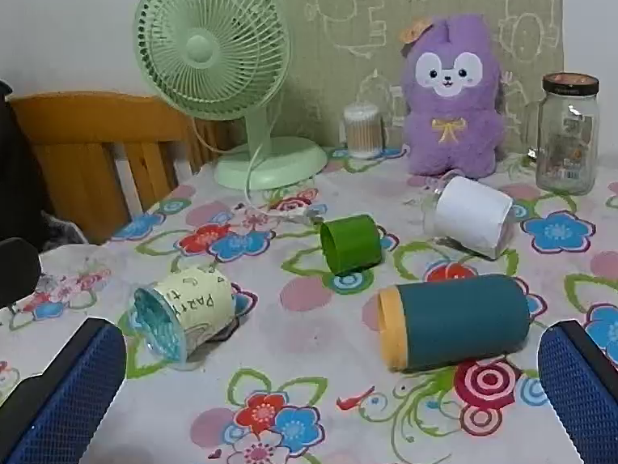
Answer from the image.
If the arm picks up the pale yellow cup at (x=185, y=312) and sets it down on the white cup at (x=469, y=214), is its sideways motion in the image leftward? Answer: no
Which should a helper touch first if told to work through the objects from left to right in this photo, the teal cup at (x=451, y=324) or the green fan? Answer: the green fan
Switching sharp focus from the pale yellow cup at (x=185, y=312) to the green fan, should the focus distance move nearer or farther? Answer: farther
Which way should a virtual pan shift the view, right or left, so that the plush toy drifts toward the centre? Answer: right
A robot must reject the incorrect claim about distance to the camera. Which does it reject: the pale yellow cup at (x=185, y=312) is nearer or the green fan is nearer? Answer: the green fan is nearer
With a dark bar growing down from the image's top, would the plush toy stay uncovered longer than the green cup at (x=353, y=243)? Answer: no
